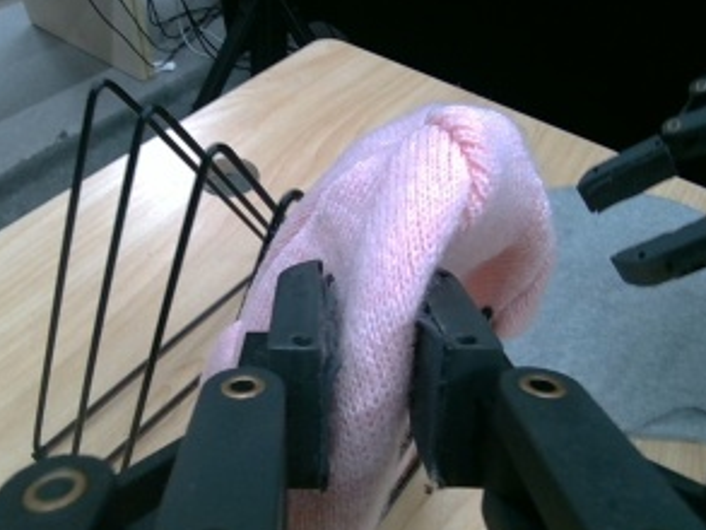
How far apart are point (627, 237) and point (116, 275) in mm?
377

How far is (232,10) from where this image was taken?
4.616ft

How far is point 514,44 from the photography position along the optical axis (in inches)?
50.84

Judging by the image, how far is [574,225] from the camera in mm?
419

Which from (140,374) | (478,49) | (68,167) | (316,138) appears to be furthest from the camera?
(478,49)

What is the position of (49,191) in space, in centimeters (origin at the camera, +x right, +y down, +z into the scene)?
(-72.0, -17.4, 118.0)

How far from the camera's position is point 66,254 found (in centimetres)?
20.6

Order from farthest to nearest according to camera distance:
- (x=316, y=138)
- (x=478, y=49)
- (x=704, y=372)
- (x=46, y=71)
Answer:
(x=46, y=71) > (x=478, y=49) > (x=316, y=138) > (x=704, y=372)

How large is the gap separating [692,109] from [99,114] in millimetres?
1480

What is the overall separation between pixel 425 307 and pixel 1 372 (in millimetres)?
298

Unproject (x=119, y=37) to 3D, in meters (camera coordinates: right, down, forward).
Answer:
(-0.677, -0.658, 1.464)

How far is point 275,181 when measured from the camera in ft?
1.37

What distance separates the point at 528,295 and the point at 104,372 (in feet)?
0.84

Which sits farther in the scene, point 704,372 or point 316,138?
point 316,138

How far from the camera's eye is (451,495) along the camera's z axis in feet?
0.90

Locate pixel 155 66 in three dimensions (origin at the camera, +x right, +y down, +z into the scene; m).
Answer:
(-0.605, -0.607, 1.557)

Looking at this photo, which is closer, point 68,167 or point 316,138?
point 316,138

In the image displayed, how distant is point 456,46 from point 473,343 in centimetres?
144.4

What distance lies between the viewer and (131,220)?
1.229ft

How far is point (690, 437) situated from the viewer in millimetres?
311

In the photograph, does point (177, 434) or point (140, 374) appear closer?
point (177, 434)

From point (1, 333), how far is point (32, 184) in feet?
3.51

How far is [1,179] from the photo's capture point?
3.893 feet
